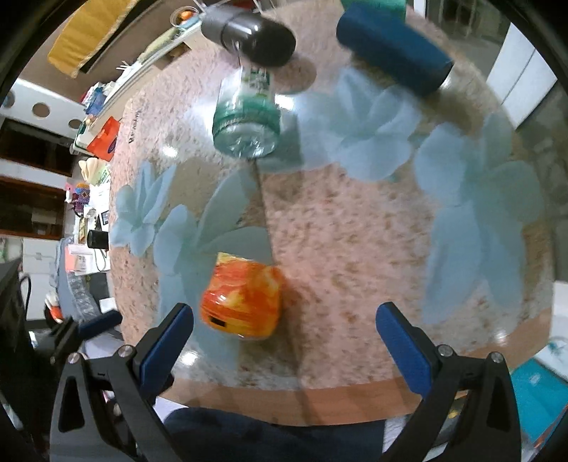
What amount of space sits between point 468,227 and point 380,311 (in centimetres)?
13.0

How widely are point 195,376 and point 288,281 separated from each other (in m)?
0.190

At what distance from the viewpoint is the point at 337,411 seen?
0.173 meters

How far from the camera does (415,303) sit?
0.161 m

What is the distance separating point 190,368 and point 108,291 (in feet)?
4.917

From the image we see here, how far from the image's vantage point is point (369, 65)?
0.597 feet

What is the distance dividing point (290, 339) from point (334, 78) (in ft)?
0.939

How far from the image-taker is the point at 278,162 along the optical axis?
210 millimetres

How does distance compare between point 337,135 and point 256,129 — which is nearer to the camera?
point 256,129

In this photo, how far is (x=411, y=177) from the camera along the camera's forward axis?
0.168 m

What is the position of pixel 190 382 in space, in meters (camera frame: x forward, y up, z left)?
(0.235, -0.194, 0.132)

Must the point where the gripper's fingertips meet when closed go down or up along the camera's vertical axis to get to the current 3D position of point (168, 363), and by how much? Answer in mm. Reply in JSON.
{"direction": "down", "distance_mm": 18}

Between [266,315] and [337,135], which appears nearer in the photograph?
[266,315]

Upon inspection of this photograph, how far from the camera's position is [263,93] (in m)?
0.164

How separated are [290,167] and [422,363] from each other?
192mm

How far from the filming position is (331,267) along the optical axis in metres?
0.187

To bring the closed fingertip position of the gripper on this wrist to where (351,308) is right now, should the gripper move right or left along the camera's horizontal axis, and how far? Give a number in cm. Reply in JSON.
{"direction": "right", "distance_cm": 5.7}

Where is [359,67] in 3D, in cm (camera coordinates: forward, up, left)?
(18.6, 20.6, -8.7)

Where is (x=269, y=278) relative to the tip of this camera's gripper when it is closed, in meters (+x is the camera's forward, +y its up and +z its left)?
(0.031, 0.009, 0.014)

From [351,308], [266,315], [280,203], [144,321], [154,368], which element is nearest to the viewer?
[154,368]

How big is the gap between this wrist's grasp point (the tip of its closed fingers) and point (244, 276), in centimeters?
3.9

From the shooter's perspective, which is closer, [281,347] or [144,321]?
[281,347]

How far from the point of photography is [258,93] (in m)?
0.162

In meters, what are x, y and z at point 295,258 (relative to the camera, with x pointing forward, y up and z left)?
(0.198, -0.015, -0.008)

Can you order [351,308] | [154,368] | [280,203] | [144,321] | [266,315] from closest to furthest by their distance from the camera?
[154,368], [266,315], [351,308], [280,203], [144,321]

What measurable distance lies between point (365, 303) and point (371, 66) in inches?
10.37

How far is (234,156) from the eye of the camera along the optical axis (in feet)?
0.688
